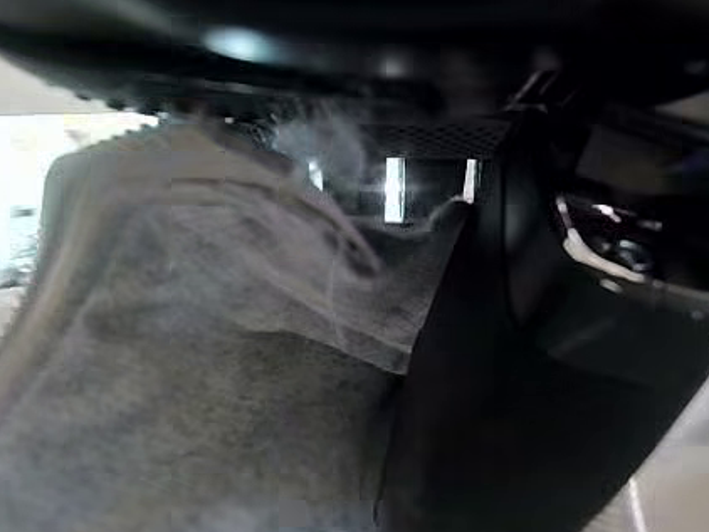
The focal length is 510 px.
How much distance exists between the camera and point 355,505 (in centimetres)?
9.3

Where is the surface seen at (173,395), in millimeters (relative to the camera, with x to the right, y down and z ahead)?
(-31, 23, 94)

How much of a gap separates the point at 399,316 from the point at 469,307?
2.7 centimetres

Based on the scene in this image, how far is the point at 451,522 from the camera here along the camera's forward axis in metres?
0.074

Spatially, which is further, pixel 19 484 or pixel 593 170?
pixel 19 484

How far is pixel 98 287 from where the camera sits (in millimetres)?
96

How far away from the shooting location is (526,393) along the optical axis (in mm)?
59

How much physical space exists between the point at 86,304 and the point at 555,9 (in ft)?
0.289

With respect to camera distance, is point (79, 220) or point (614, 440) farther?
point (79, 220)

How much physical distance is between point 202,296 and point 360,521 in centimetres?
4.9

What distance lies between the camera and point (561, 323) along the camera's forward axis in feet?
0.173

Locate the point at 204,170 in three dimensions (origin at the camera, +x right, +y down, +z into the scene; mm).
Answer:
(-26, -17, 91)

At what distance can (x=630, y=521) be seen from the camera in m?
0.098

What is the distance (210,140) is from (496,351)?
2.35 inches

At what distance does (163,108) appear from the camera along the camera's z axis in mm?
69

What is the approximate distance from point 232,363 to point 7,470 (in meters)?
0.038

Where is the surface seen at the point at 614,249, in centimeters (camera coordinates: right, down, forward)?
(2.8, -0.2, 5.2)

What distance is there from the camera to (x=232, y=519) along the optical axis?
0.090 metres

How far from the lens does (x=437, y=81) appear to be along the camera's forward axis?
0.054 m
